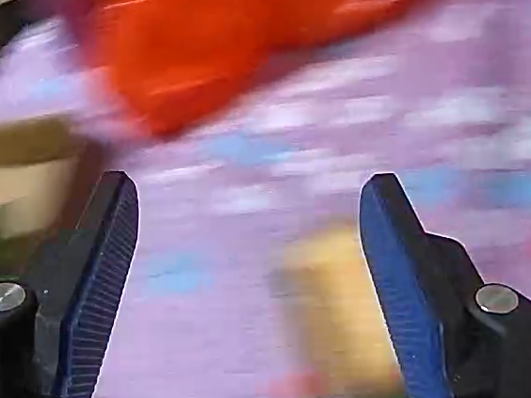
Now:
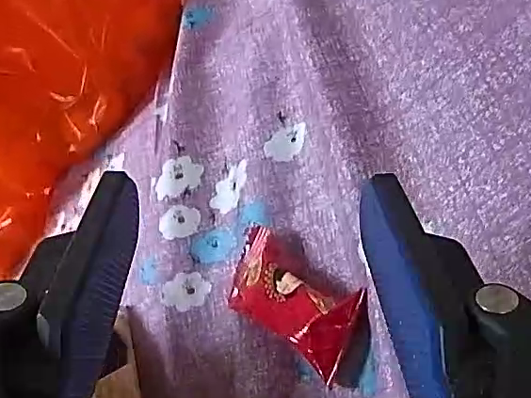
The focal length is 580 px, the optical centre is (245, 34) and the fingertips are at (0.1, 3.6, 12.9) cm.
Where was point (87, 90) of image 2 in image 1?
out of view
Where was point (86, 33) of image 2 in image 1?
out of view
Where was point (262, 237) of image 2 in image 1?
out of view
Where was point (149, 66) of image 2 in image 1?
out of view
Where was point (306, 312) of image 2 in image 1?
out of view
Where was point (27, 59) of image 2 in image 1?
out of view
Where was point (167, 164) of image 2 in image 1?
[458, 89]
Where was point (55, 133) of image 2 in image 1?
[287, 9]
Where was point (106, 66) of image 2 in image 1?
out of view
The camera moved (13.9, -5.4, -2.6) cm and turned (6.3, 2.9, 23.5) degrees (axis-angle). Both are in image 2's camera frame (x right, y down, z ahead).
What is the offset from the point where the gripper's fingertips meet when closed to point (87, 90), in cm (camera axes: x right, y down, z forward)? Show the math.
Same point in image 1: out of view, so can't triangulate
Depth ≈ 34.9 cm
Right of the camera ≈ -9.8 cm
Down from the camera ≈ 3.5 cm
Offset = (right, down, depth) - fingertips = (-9.8, 3.5, 34.9) - (0.1, 3.6, 12.9) = (-9.9, -0.1, 22.0) cm
Would the fingertips close on that exact spot? no
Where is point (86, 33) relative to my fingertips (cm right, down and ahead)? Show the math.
Same point in image 1: out of view, so can't triangulate
Depth ≈ 34.6 cm
Right of the camera ≈ -9.7 cm
Down from the camera ≈ -0.1 cm
Offset = (right, down, depth) - fingertips = (-9.7, -0.1, 34.6) - (0.1, 3.6, 12.9) = (-9.8, -3.7, 21.7) cm
Would the fingertips close on that exact spot? no
